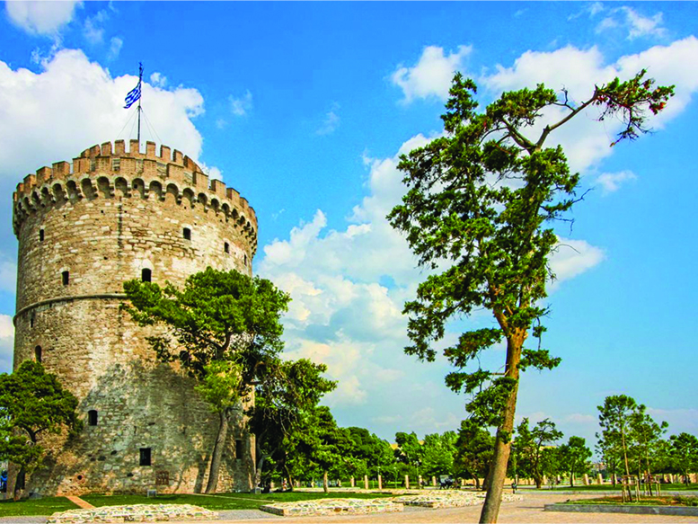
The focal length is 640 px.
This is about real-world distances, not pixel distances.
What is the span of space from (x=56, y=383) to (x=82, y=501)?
683cm

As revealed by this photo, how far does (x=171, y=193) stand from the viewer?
111 ft

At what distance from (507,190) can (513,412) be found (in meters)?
5.12

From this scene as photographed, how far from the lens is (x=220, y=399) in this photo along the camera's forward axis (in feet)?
88.2

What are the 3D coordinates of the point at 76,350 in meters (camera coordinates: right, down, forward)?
(-13.28, 4.30, 31.17)

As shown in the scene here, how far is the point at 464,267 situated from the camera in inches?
549

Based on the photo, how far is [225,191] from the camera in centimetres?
3670

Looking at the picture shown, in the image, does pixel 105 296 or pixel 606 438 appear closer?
pixel 606 438

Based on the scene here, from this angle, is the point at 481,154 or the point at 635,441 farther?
the point at 635,441

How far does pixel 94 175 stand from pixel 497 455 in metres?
26.8

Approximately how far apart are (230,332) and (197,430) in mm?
6132

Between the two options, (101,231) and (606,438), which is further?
(101,231)

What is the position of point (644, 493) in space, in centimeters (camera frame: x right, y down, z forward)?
(1318, 1033, 2841)

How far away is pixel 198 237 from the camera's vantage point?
3439 cm

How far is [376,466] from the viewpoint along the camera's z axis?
6346 centimetres

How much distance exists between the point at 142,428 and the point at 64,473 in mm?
3891

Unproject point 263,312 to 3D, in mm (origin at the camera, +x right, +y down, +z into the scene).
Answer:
(-3876, 2285, 28993)

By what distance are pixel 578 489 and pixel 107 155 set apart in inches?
1386

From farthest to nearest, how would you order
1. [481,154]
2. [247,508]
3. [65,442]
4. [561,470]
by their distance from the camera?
1. [561,470]
2. [65,442]
3. [247,508]
4. [481,154]

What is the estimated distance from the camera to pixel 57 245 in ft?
108

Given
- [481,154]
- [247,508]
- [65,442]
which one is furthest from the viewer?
[65,442]

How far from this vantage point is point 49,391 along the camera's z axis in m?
29.5

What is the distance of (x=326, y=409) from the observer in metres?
44.8
